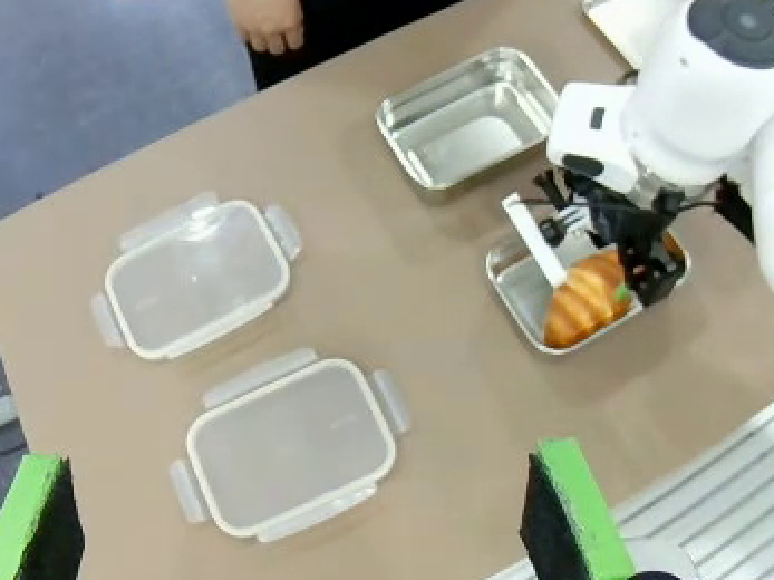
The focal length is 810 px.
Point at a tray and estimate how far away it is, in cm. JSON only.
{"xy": [478, 114], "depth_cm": 90.1}
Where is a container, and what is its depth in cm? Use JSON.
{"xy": [291, 445], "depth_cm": 76.9}
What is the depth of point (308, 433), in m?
0.772
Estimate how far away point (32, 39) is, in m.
2.285
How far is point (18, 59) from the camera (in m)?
2.258
